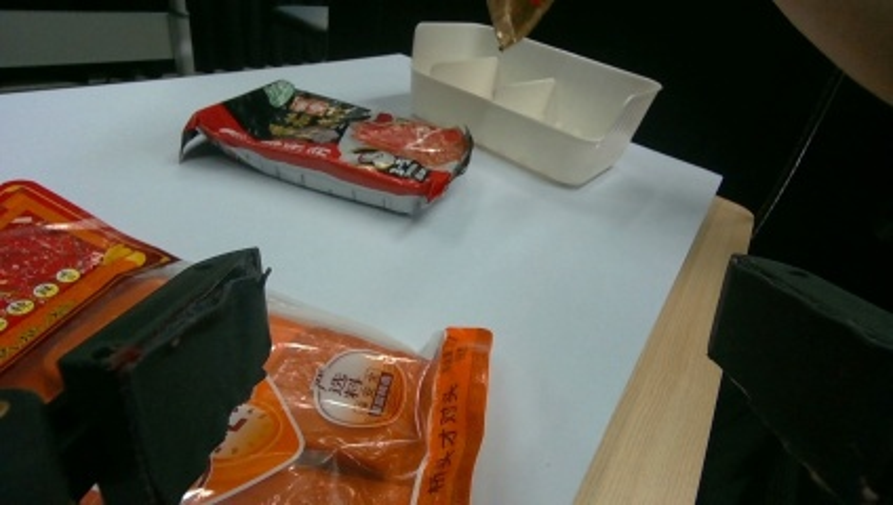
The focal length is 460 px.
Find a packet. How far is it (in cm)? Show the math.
Pixel: (340, 148)
Edge pixels: (201, 111), (458, 175)
Size in pixels = √((458 - 201)² + (175 - 111)²) = 265 px
True size ≈ 19.2 cm
Depth = focal length · true size / size in pixels = 460 · 19.2 / 265 = 33.3 cm
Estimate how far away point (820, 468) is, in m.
0.066
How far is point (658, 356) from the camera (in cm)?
28.9
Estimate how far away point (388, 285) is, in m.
0.262
